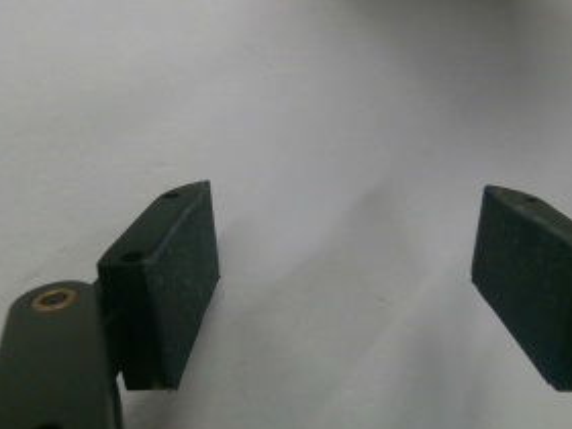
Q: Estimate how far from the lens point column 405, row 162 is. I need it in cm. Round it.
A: It's about 14 centimetres away.
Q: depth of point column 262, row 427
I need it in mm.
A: Depth: 98 millimetres.
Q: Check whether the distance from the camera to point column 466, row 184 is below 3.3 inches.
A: nope
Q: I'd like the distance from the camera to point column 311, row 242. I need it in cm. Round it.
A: 12 centimetres, roughly.
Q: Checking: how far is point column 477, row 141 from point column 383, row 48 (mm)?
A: It comes to 50 millimetres.
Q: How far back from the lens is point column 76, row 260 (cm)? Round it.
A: Point column 76, row 260 sits about 11 centimetres away.
